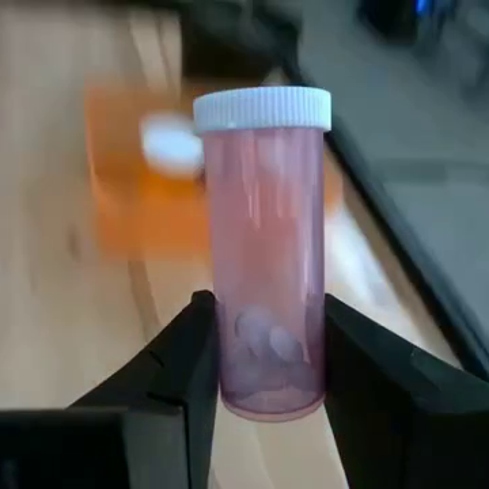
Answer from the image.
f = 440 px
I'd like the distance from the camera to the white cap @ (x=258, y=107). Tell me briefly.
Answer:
The white cap @ (x=258, y=107) is at a depth of 8.1 cm.
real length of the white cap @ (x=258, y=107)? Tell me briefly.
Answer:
Judging from the image, the white cap @ (x=258, y=107) is about 2.7 cm long.
